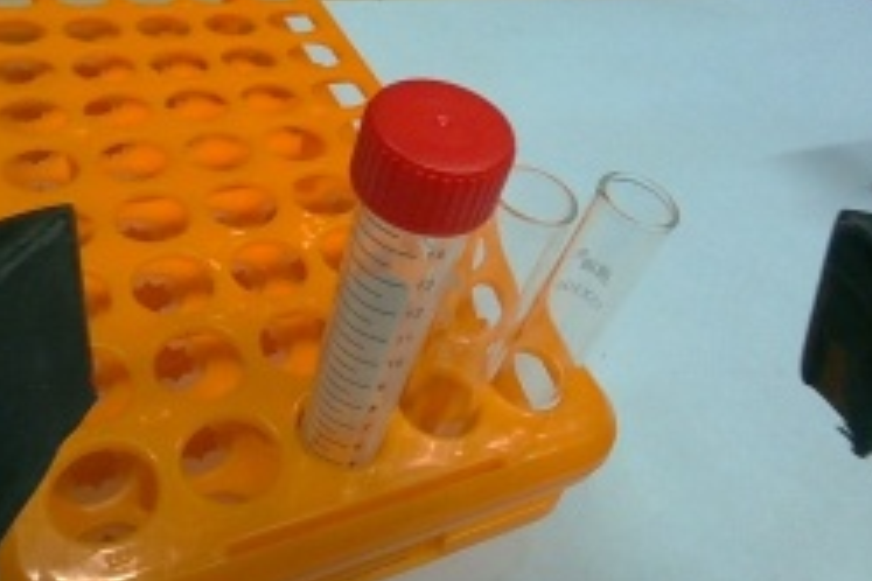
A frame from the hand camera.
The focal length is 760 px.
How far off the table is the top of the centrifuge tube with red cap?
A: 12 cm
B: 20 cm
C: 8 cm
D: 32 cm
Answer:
A: 12 cm
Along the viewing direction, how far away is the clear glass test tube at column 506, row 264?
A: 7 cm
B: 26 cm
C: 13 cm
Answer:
C: 13 cm
